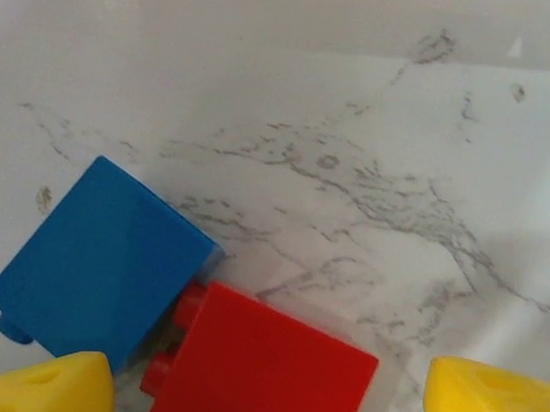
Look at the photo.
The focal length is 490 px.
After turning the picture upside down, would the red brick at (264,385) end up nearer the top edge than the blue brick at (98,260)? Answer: Yes.
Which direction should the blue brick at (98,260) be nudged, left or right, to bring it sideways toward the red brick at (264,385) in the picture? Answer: Right.
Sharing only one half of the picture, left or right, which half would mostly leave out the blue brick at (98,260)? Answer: Right.
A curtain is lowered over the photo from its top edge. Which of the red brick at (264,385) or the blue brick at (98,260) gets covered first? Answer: The blue brick.
